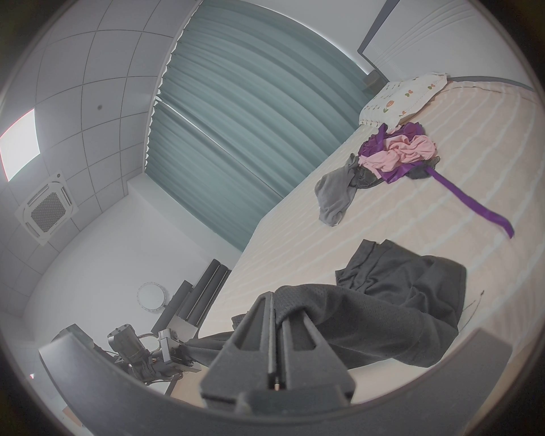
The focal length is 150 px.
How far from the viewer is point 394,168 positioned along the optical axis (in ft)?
1.191

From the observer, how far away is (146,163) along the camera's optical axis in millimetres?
2355

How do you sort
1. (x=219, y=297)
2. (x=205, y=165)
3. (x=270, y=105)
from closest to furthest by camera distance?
(x=219, y=297) < (x=270, y=105) < (x=205, y=165)

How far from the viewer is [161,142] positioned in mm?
1957

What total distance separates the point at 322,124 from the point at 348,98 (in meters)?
0.384

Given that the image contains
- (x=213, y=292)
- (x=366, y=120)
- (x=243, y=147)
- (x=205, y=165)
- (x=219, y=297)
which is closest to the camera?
(x=366, y=120)

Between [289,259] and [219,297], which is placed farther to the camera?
[219,297]

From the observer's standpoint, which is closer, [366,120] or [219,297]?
[366,120]

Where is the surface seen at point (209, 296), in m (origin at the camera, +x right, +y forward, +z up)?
(-1.068, 2.224, -1.341)

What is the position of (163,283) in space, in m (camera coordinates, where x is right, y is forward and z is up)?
(-1.940, 2.122, -1.170)

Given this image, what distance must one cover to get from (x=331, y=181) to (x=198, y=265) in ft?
9.606

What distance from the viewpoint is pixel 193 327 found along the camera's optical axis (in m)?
2.001

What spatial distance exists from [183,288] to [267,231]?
75.56 inches

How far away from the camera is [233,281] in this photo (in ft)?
3.466

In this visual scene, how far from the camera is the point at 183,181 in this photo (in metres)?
2.320

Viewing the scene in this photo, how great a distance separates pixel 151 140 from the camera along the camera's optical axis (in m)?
1.979

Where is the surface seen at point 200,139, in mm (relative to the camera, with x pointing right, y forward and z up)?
(-1001, 1776, 1103)

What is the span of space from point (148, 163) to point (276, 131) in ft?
8.817

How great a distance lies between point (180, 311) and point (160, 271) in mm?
848

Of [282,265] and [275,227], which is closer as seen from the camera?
[282,265]

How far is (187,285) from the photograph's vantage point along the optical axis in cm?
209.4

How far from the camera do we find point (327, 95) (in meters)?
1.135

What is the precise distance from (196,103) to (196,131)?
39.2 centimetres
